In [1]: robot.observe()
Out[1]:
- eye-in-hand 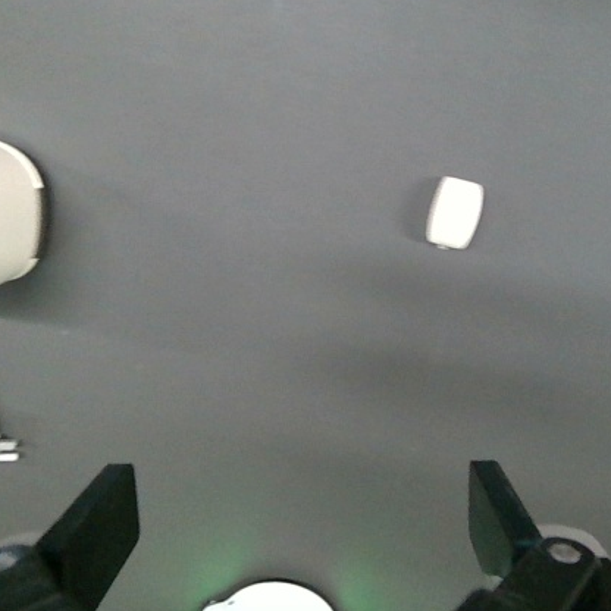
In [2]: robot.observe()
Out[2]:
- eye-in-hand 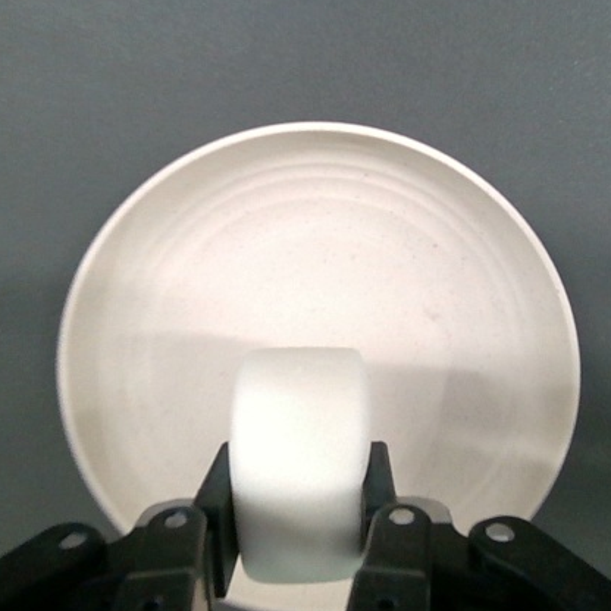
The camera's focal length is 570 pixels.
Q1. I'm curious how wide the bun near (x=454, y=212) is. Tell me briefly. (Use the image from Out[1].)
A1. 0.046 metres wide.

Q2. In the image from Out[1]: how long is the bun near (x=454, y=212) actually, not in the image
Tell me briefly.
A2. Around 0.064 metres, longest side.

